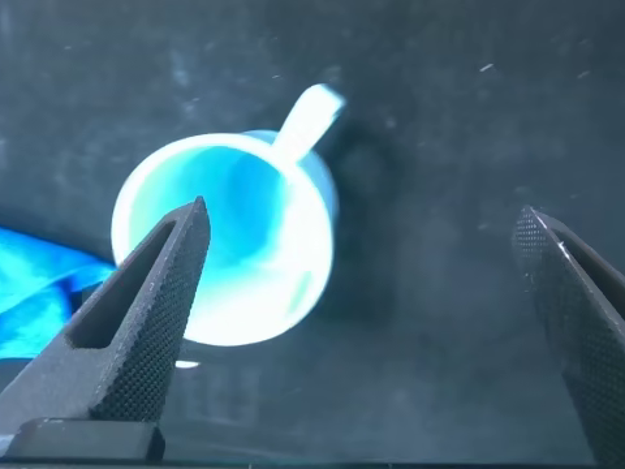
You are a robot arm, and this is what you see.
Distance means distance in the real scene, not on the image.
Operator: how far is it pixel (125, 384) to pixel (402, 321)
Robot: approx 19.9 cm
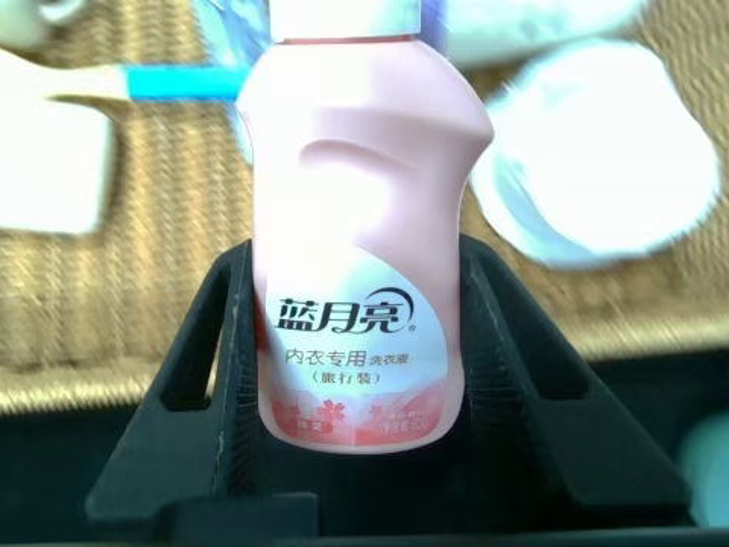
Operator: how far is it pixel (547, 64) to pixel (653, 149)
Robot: approx 6.1 cm
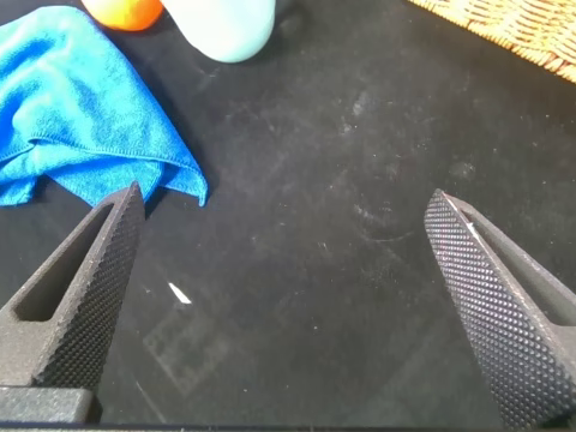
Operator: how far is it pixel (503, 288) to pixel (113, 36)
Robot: approx 36.1 cm
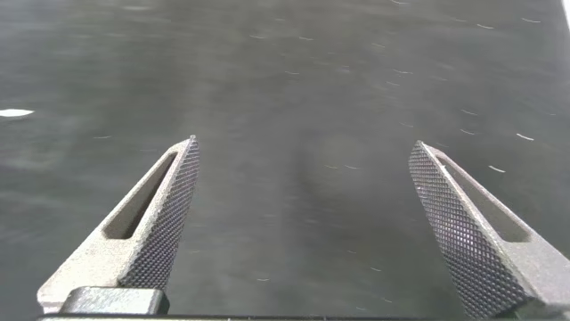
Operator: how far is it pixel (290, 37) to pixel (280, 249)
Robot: approx 19.2 cm
